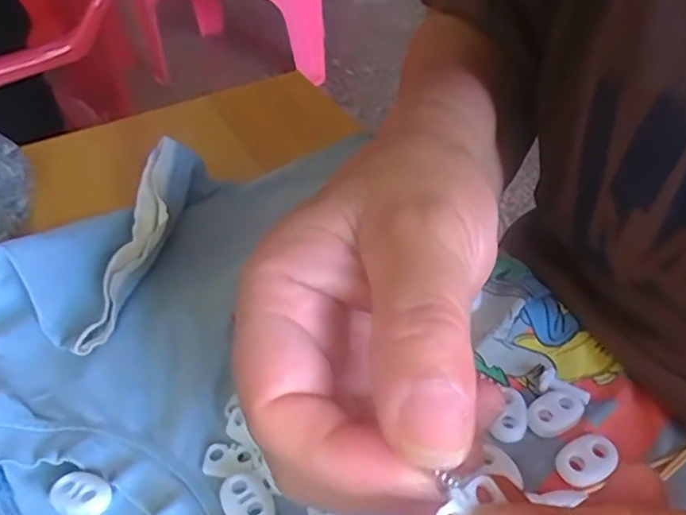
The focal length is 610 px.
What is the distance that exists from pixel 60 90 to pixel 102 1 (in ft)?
0.802

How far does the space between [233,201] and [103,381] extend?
125mm

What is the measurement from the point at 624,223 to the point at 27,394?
0.788ft

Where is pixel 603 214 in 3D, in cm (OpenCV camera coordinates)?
(9.8, -1.6, 22.4)

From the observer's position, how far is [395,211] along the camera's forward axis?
15.0 centimetres

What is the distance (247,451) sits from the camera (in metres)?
0.226

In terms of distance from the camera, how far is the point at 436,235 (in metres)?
0.145

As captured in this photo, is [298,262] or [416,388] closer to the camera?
[416,388]

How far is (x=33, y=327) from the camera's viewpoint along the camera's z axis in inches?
10.87

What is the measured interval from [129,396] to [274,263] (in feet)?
0.419

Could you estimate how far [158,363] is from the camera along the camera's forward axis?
0.259 m

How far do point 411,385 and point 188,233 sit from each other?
0.220m

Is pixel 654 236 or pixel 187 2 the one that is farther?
pixel 187 2

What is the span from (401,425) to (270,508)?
103 mm

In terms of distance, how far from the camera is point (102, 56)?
2.680 ft

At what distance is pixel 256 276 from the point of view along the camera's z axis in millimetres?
152

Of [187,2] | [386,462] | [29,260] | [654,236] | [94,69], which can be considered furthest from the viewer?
[187,2]

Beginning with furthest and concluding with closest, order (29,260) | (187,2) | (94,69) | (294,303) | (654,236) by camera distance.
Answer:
(187,2) > (94,69) > (29,260) > (654,236) > (294,303)

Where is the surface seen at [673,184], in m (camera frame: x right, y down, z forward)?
(0.110, -0.024, 0.197)

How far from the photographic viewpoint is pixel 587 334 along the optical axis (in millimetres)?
253

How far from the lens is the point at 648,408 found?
0.223 meters

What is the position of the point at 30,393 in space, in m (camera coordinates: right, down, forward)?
(-0.125, 0.055, 0.251)

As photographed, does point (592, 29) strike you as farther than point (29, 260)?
No
